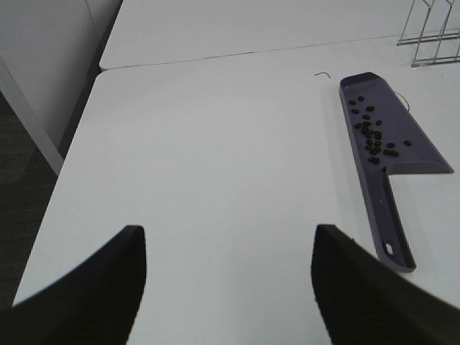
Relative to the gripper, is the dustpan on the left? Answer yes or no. No.
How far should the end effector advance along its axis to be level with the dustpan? 0.333 metres.
